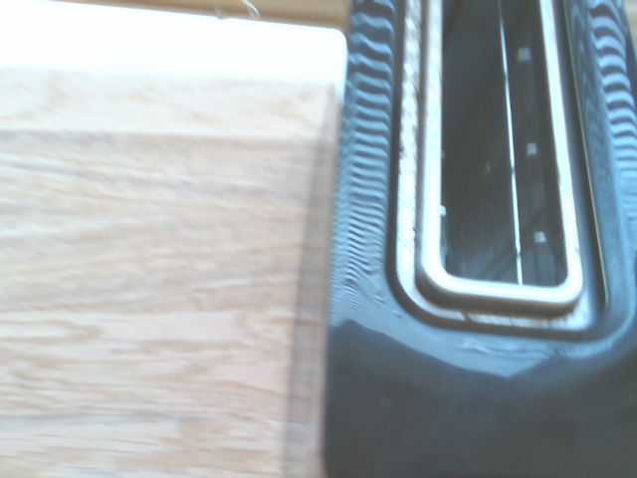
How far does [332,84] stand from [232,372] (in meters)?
0.173

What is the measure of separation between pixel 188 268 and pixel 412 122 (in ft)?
0.531

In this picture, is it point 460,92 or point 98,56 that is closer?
point 460,92

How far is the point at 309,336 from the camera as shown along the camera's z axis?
0.276 metres

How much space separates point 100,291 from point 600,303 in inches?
8.51

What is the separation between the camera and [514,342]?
0.428 ft

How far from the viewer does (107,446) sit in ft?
0.814

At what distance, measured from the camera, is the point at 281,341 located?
0.897 feet

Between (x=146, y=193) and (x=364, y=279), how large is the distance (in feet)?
0.646

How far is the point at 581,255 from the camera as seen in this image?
0.143m

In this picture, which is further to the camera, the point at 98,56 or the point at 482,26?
the point at 98,56

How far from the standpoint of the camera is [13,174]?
301 millimetres

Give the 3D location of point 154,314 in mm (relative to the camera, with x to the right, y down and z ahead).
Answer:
(-75, 36, 274)

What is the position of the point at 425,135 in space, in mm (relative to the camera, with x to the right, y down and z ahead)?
(27, -25, 155)

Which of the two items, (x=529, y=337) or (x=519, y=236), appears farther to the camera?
(x=519, y=236)

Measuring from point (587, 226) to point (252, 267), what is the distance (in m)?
0.173

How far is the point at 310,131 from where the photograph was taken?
328 mm

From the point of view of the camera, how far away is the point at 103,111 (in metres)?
0.323

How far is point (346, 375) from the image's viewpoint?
123 mm

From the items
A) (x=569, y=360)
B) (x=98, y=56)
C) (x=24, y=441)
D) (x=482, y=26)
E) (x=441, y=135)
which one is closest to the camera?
(x=569, y=360)

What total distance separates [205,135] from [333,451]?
0.767 feet

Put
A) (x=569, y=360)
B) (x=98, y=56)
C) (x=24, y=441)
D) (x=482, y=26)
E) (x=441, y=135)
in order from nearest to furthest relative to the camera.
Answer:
(x=569, y=360) < (x=441, y=135) < (x=482, y=26) < (x=24, y=441) < (x=98, y=56)

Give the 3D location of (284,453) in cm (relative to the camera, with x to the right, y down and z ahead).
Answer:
(-1.5, 9.1, 25.2)
